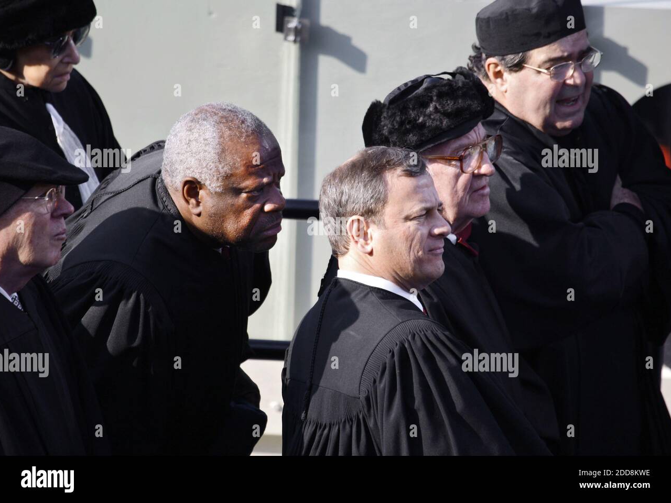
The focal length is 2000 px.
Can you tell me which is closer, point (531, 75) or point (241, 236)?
point (241, 236)

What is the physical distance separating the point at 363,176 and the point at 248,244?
25.7 inches

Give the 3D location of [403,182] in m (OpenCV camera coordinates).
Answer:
(0.18, -0.18, 5.28)

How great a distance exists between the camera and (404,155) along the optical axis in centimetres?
536

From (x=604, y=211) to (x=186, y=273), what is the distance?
5.59 feet

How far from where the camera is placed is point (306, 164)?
9.83 metres

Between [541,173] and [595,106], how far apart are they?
0.73 meters

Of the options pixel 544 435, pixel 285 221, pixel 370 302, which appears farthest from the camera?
pixel 285 221

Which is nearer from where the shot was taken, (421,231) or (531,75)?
(421,231)

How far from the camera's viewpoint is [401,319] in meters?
5.04

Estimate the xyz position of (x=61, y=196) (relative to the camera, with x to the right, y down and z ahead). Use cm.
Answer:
(-68, -14, 498)

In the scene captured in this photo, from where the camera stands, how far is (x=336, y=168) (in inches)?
217

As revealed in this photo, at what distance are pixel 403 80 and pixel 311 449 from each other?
15.9 ft

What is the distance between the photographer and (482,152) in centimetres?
628

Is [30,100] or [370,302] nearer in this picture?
[370,302]

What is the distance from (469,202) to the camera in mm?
6191

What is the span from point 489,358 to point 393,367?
43.2 inches

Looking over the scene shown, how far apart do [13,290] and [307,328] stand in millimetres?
915

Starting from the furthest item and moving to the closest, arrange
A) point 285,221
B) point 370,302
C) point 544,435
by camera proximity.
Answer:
point 285,221 > point 544,435 > point 370,302

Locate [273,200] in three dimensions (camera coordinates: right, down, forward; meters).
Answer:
(-0.18, -0.14, 5.71)

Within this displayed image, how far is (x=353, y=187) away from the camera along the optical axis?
209 inches

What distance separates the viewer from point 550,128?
7.04m

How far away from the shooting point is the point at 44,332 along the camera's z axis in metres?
5.01
